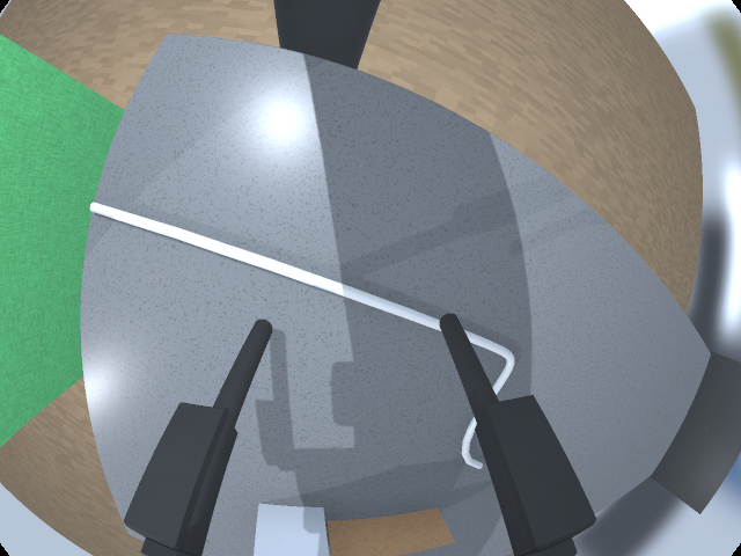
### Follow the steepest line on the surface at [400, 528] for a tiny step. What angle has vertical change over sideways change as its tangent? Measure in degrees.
90

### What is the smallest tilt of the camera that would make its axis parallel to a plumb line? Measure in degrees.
15

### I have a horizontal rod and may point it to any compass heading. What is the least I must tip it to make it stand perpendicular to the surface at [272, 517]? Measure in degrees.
0

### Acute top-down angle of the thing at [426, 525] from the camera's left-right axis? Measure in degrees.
6

